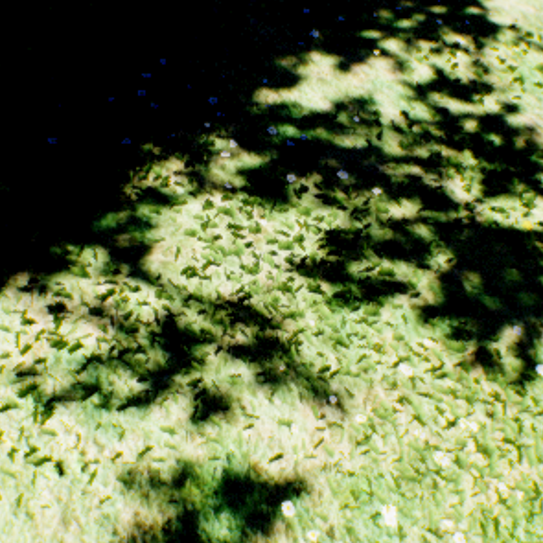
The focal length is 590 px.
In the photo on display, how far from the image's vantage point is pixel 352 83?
5744 millimetres

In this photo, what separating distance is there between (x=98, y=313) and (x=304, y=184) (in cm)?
191

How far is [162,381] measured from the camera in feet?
11.8

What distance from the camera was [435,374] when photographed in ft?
12.8

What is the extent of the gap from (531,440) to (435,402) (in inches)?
25.1

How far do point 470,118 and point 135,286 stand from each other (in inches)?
148

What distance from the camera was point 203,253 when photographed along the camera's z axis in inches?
163

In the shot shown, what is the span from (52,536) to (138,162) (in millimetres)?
2725

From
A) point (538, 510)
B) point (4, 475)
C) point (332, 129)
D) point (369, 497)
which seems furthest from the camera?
point (332, 129)

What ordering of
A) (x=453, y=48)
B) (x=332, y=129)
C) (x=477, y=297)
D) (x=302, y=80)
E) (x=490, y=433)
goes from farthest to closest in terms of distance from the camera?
(x=453, y=48) → (x=302, y=80) → (x=332, y=129) → (x=477, y=297) → (x=490, y=433)

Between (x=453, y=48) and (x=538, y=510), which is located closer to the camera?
(x=538, y=510)

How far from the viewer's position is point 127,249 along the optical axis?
4.10 m

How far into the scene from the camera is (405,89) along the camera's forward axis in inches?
230

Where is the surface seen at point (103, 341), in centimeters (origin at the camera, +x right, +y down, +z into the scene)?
(-105, 43, 365)

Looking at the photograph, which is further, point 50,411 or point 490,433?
point 490,433

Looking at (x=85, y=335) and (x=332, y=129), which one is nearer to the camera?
(x=85, y=335)

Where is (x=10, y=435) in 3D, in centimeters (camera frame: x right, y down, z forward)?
(-145, 90, 324)

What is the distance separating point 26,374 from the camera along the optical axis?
3428 millimetres

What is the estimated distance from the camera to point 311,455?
3456 mm

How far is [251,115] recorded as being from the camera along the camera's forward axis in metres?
5.19

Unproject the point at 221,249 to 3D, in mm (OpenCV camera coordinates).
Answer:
(-364, -166, 4204)

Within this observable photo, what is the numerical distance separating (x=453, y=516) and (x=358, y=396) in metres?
0.85

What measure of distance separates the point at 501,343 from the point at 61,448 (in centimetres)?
299
